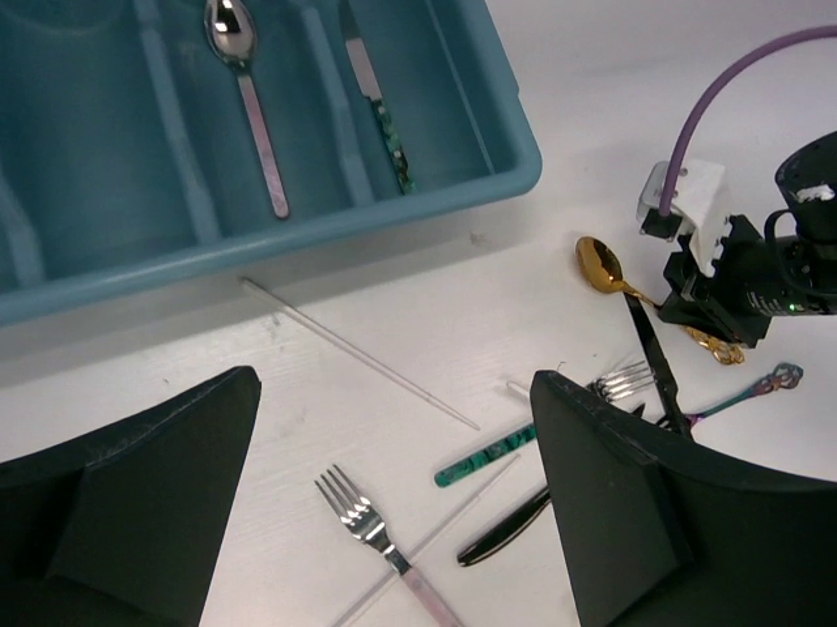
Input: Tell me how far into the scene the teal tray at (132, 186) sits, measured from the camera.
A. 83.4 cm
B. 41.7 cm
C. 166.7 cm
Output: B
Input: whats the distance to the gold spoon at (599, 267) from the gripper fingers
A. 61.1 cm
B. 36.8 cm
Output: B
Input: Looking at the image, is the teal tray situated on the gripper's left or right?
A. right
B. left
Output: B
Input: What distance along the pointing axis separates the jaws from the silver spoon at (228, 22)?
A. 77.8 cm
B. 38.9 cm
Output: B
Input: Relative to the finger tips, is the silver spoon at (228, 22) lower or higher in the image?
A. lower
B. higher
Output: B
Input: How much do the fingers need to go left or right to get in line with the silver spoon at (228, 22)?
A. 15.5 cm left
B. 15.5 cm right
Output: A
